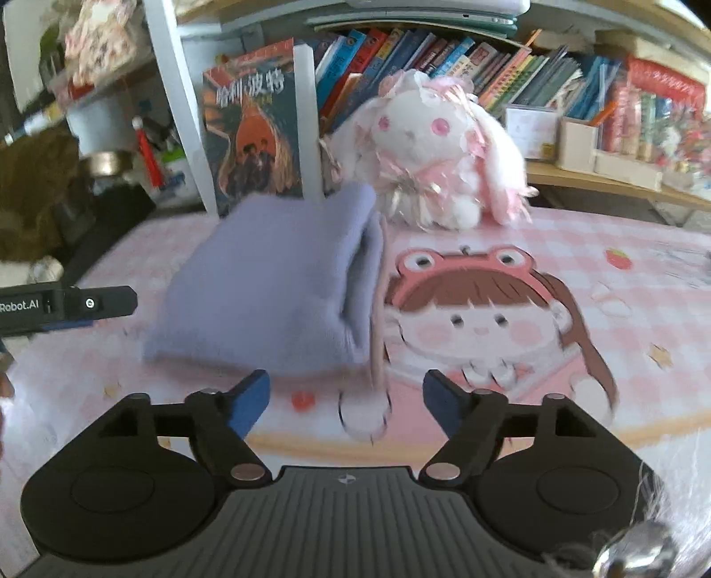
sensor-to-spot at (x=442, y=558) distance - 1.4 in.
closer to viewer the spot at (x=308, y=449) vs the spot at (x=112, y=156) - The spot at (x=308, y=449).
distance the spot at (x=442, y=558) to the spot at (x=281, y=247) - 10.6 in.
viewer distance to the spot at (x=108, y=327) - 12.5 in.
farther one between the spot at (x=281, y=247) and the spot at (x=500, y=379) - The spot at (x=281, y=247).
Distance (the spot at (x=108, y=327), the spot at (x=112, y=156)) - 17.2 in.
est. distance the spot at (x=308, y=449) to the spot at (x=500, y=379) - 5.4 in.
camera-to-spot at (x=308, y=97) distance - 14.0 in.
